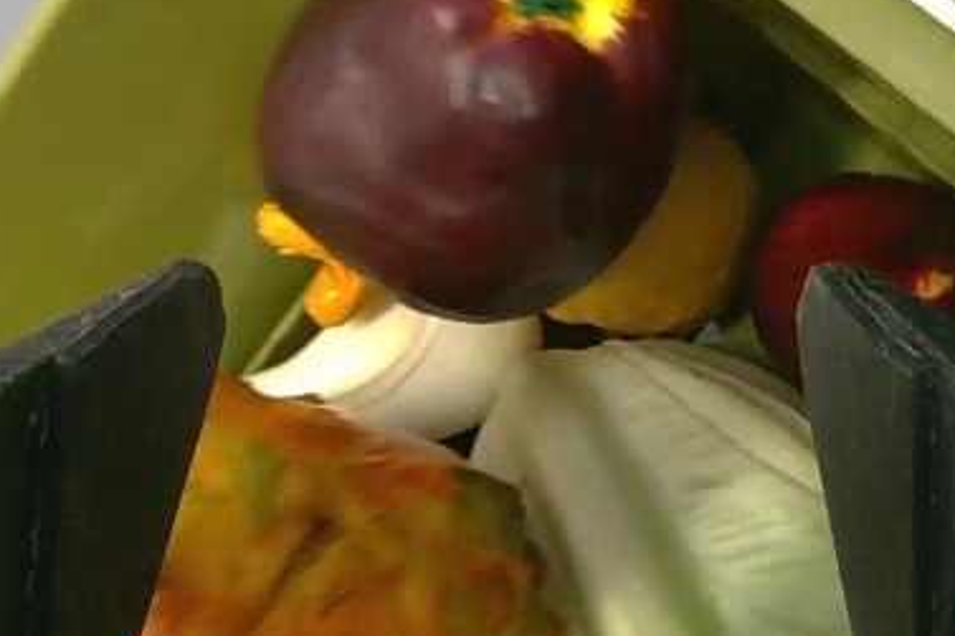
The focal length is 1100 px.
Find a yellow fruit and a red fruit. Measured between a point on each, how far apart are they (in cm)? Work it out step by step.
Yellow fruit: pixel (659, 290), depth ≈ 22.6 cm
Red fruit: pixel (474, 100), depth ≈ 16.3 cm
Offset in the image plane ≈ 4.8 cm
Depth offset = 22.6 - 16.3 = 6.3 cm
Straight-line distance = sqrt(offset in the image plane^2 + depth offset^2) = sqrt(4.8^2 + 6.3^2) = 7.9 cm
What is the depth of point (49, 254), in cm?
23.1
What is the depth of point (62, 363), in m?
0.10
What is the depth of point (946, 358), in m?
0.10
